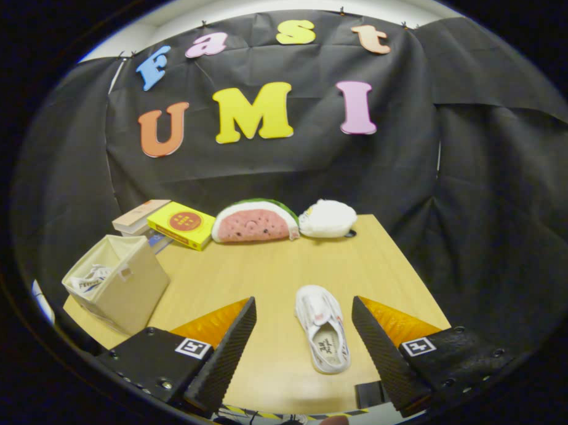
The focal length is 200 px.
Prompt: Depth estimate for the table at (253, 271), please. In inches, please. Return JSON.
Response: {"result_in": 20.8}

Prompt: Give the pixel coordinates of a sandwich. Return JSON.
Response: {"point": null}

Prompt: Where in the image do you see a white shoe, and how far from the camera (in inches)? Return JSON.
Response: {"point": [322, 327], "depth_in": 11.4}

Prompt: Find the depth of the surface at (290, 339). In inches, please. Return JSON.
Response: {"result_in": 11.7}

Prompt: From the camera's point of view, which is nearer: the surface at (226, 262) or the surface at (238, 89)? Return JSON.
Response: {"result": "surface at (226, 262)"}

